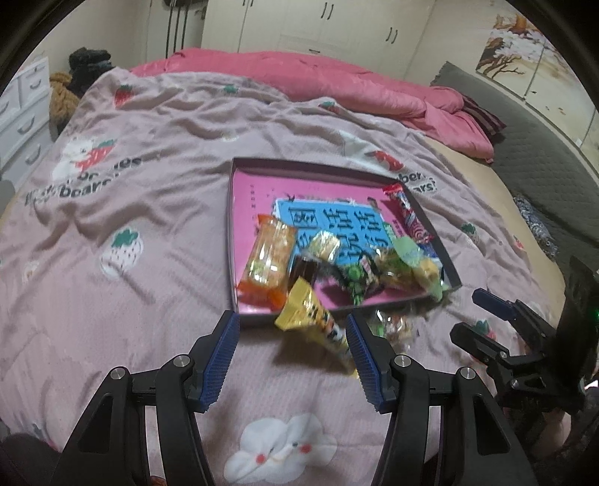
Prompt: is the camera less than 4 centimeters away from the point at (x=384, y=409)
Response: No

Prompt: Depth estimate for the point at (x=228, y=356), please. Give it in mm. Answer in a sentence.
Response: Relative to the camera, the point at (x=228, y=356) sits at a depth of 97 millimeters.

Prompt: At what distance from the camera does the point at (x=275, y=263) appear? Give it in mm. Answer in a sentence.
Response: Relative to the camera, the point at (x=275, y=263) sits at a depth of 218 millimeters.

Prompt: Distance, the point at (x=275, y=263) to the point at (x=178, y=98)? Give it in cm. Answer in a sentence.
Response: The Euclidean distance from the point at (x=275, y=263) to the point at (x=178, y=98) measures 45.1 centimeters.

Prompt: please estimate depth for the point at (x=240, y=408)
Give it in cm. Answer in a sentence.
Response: The camera sees the point at (x=240, y=408) at a depth of 15.5 centimeters.

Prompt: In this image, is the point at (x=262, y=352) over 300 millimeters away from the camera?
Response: No

